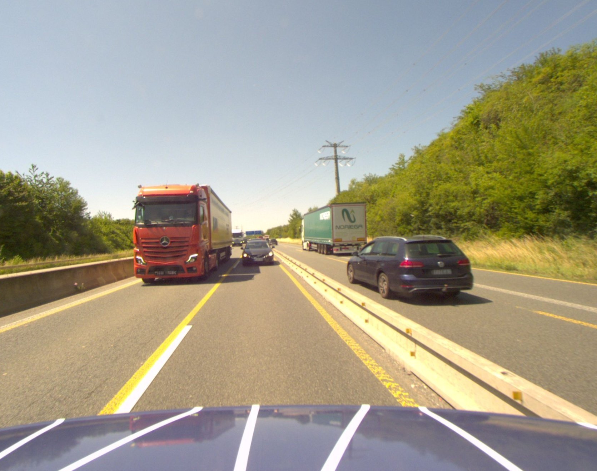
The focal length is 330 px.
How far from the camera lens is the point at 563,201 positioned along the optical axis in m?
14.8

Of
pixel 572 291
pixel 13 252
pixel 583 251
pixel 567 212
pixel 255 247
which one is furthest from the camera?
pixel 13 252

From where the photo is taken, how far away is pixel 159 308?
7819 mm

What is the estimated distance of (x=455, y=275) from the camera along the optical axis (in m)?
5.35

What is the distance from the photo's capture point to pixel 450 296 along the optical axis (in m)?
5.39

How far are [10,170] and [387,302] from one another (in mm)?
51444

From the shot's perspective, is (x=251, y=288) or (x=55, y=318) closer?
(x=55, y=318)

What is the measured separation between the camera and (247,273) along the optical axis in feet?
49.9

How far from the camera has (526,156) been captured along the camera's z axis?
16284 millimetres

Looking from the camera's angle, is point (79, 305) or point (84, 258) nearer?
point (79, 305)

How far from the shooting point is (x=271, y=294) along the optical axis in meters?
9.70

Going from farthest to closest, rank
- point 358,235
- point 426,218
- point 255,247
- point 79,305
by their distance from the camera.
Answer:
point 426,218, point 358,235, point 255,247, point 79,305

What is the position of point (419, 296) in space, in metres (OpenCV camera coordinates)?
(2.17, 1.14, 6.36)

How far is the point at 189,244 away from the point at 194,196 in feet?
5.98

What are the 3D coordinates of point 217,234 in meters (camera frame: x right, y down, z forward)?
(-4.30, -0.04, 16.33)

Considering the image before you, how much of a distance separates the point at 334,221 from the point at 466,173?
341 inches

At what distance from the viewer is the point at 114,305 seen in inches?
328

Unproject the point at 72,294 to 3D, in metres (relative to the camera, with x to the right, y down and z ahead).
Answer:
(-7.37, 1.90, 9.58)

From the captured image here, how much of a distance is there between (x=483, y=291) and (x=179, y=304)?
6.75 meters

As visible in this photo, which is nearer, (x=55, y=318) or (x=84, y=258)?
(x=55, y=318)

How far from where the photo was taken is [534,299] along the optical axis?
17.8 feet

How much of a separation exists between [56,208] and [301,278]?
5056 cm

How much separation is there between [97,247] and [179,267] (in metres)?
51.7
